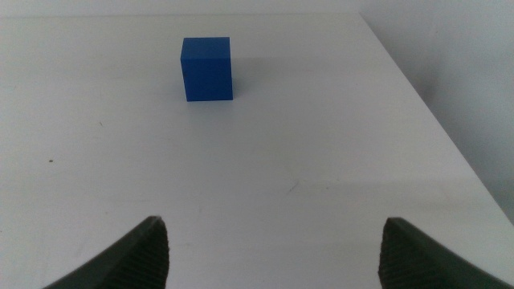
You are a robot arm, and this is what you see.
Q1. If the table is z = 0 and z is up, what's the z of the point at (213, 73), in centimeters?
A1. 3.3 centimeters

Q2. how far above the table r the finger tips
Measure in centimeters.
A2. 11.2 centimeters

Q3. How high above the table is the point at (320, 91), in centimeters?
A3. 0.0 centimeters

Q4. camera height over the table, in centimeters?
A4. 21.2 centimeters

